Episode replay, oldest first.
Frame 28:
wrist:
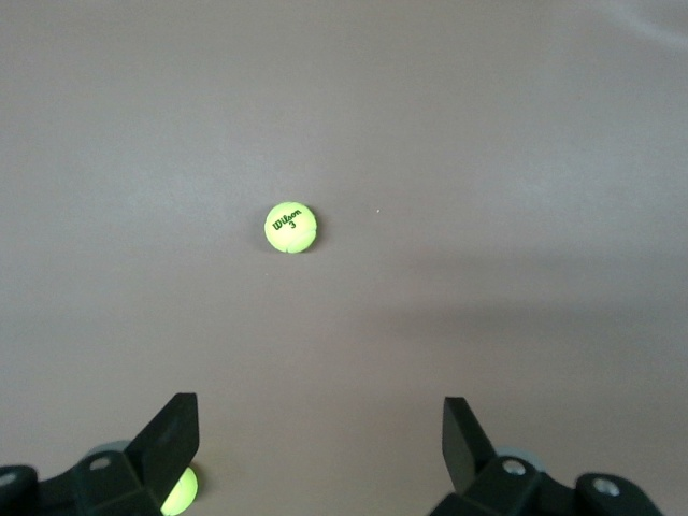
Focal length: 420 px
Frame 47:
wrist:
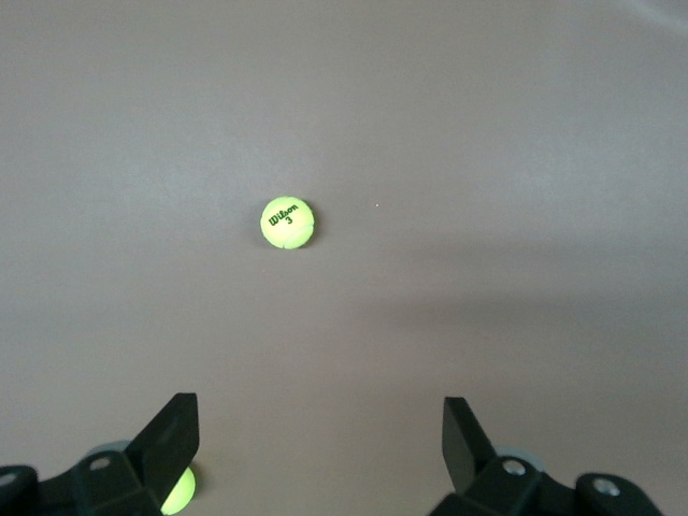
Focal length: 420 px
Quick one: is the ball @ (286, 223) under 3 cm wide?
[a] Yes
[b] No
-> [b] No
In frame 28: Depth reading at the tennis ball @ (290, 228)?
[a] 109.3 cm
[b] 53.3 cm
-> [b] 53.3 cm
